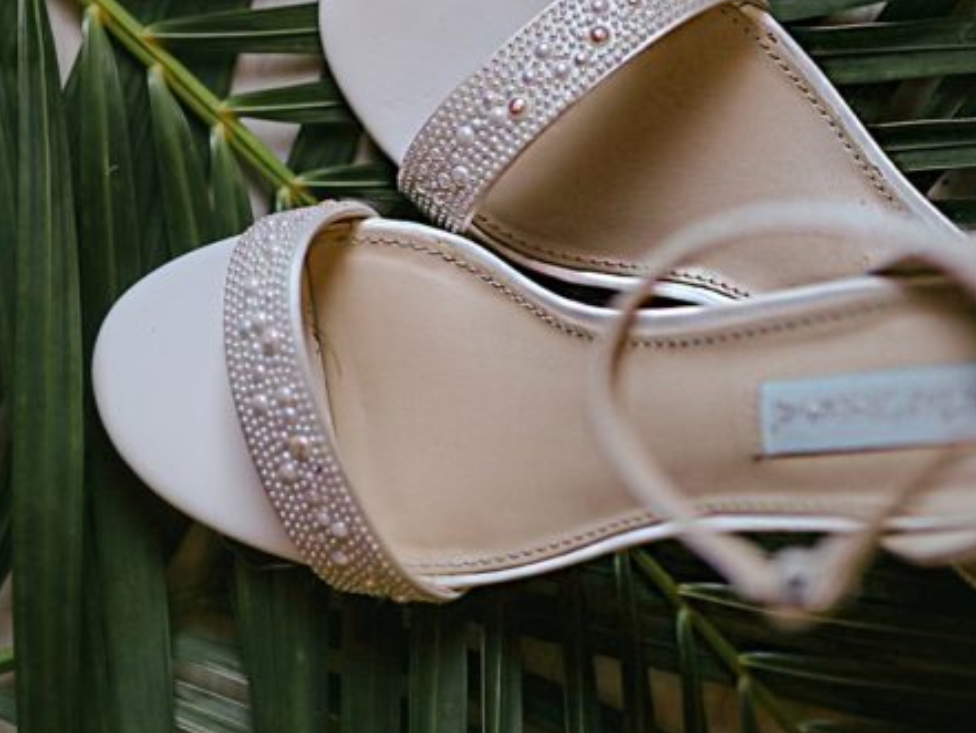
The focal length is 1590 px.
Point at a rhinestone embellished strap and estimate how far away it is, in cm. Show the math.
Pixel: (299, 406)
Endpoints: (248, 229), (348, 592)
Span in the image = sqrt((348 - 248)**2 + (592 - 229)**2) = 377 px
Physical span ~ 7.5 cm
Distance = focal length * physical span / span in the image = 1590 * 7.5 / 377 = 31.6 cm
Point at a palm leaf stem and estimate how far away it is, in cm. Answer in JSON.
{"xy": [98, 1], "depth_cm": 34.4}
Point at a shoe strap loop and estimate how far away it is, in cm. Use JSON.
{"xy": [848, 539], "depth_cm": 25.1}
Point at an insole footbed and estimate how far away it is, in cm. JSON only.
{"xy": [525, 426], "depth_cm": 33.3}
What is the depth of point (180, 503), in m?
0.33
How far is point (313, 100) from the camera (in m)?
0.34
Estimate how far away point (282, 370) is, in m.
0.32
